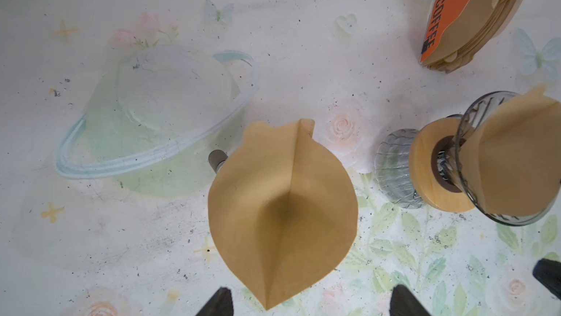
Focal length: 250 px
Prompt: Checking alignment with the brown paper coffee filter at [282, 196]: does the arm go left or right?
Response: Left.

Prompt: How far does the camera sit from the brown paper coffee filter at [282, 196] in cm? Round it.
Response: 20 centimeters.

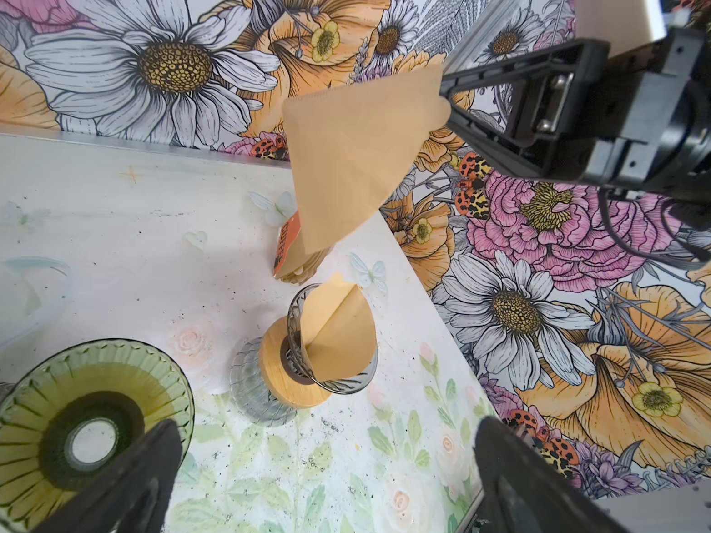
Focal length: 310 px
Prompt: Checking alignment with the brown paper coffee filter at [339, 338]: does the arm go left or right?
Response: Right.

Prompt: How far does the camera sit from the brown paper coffee filter at [339, 338] in cm? Round it.
Response: 34 centimeters.

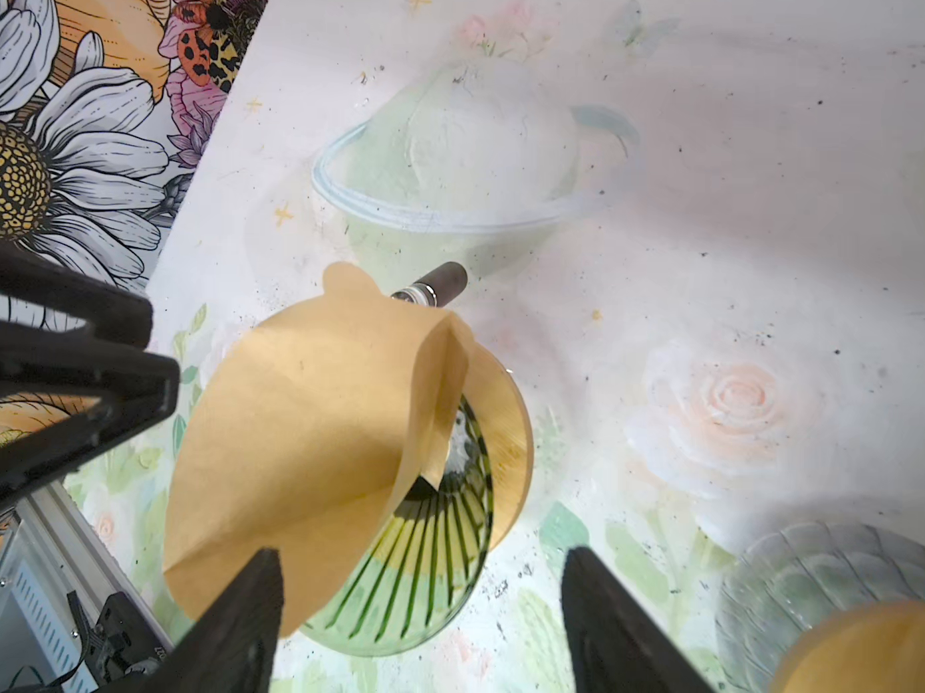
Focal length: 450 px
Prompt: Checking alignment with the brown paper coffee filter at [910, 647]: does the arm go left or right?
Response: Right.

Prompt: How far does the camera sit from the brown paper coffee filter at [910, 647] in cm? Round it.
Response: 13 centimeters.

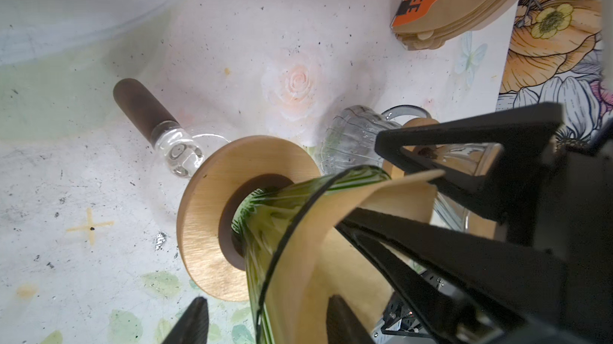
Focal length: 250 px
Prompt: How far does the camera sit from the round wooden collar at [259, 162] in cm? Round it.
Response: 15 centimeters.

